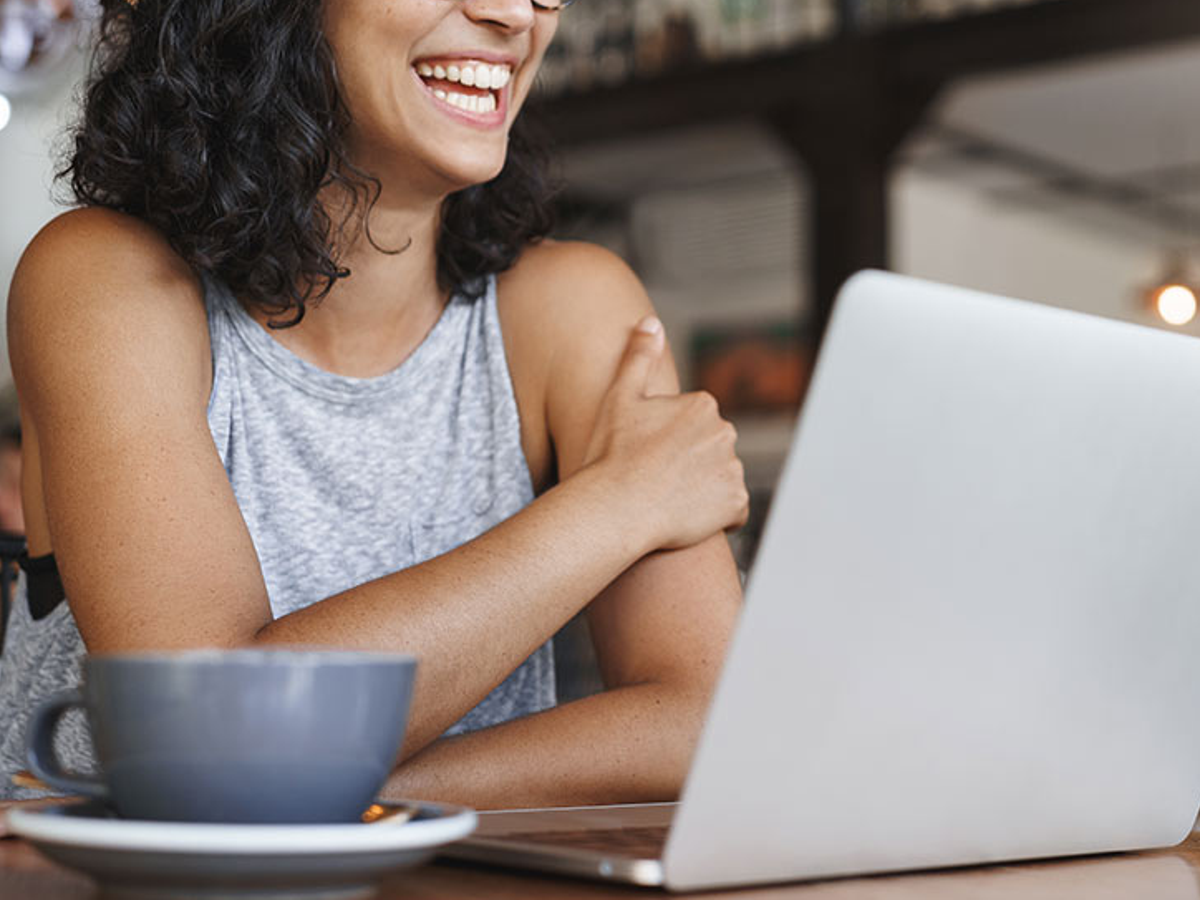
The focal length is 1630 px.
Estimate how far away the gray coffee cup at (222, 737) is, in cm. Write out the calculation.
Opposite edges: (27, 735), (405, 735)
Actual span ≈ 11.0 cm
Span in pixels = 405 - 27 = 378 px
Depth = focal length · actual span / span in pixels = 1630 · 11.0 / 378 = 47.4 cm
